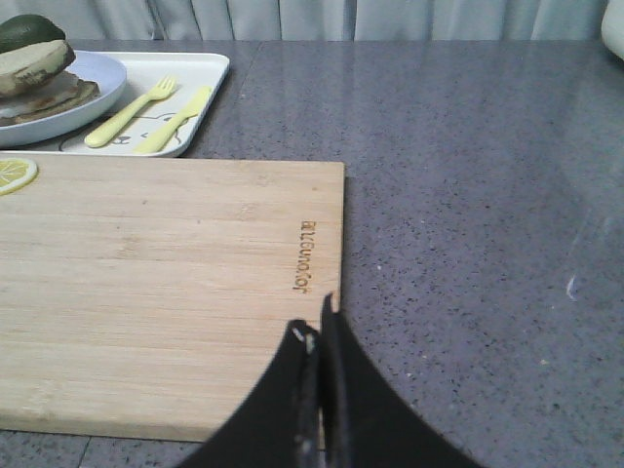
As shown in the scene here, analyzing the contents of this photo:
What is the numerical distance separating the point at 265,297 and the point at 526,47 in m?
0.588

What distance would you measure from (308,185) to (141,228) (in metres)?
0.128

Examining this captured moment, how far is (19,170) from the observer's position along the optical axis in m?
0.396

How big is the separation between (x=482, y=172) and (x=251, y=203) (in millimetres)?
206

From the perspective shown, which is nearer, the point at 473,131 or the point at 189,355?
the point at 189,355

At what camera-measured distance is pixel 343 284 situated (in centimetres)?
31.5

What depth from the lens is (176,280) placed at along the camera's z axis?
298 mm

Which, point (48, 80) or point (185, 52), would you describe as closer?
point (48, 80)

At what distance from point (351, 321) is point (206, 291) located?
0.294ft

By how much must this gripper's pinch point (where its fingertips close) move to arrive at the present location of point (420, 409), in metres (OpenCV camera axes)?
(0.054, 0.062, 0.128)

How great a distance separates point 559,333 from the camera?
281 millimetres

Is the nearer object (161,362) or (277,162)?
(161,362)

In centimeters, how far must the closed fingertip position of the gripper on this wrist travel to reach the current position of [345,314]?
18.0

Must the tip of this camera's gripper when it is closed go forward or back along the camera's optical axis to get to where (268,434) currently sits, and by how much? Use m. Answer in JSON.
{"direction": "back", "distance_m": 0.047}

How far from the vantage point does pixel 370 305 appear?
30.0 centimetres

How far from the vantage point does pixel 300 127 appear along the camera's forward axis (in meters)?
0.494

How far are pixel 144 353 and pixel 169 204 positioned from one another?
0.445ft

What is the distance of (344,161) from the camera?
440mm

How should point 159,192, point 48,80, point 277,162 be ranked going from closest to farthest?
point 159,192
point 277,162
point 48,80

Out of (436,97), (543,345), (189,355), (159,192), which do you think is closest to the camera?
(189,355)

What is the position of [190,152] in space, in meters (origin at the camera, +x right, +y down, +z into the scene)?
(-0.112, -0.066, 0.455)

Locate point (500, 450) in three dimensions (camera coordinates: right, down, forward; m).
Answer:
(0.090, 0.107, 0.228)

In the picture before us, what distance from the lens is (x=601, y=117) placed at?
50.1cm

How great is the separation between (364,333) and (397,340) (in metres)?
0.019

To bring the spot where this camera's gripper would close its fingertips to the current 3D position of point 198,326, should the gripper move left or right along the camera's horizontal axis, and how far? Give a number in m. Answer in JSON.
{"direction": "left", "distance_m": 0.065}

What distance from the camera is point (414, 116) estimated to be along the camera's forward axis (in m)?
0.511

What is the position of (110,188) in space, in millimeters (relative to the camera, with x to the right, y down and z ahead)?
(-156, -27, 380)
